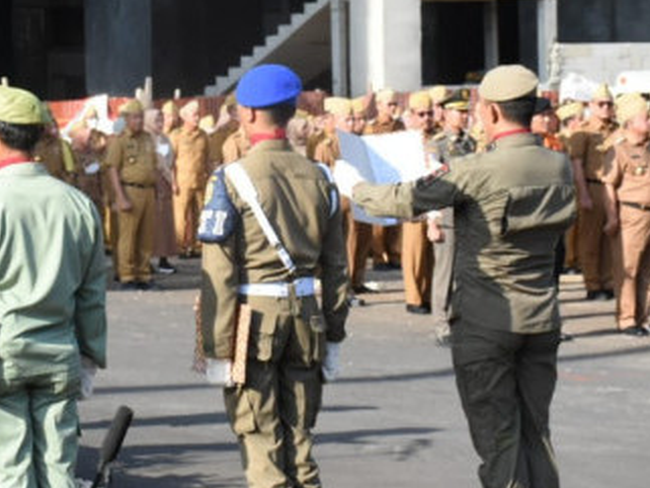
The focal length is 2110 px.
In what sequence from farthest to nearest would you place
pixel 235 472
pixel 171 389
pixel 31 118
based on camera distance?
pixel 171 389, pixel 235 472, pixel 31 118

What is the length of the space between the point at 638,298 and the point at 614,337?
0.37 m

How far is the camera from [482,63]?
4710 centimetres

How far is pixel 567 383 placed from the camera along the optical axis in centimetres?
1459

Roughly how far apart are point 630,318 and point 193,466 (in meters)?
7.30

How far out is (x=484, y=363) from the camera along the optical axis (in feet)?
28.1

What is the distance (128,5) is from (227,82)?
2330 mm

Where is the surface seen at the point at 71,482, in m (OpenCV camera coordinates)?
(-0.91, 0.86, 7.58)

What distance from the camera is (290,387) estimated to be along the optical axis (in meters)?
8.01

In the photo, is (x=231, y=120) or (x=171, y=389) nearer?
(x=171, y=389)

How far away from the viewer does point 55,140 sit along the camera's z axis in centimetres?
2187

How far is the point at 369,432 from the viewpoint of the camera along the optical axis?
12.3 m

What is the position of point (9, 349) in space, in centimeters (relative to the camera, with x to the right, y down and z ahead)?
(-112, 37, 743)

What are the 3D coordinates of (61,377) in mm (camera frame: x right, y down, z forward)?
(-938, 478, 7517)

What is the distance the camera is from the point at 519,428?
858 centimetres

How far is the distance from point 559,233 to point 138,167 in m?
13.7

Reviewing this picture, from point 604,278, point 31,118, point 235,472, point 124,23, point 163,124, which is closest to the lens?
point 31,118

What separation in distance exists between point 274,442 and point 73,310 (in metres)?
0.92

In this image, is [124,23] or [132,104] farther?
[124,23]

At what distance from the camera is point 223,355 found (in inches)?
310

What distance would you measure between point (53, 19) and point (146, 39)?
1677 cm

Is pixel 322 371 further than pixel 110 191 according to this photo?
No

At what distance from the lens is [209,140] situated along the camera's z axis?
2491 centimetres
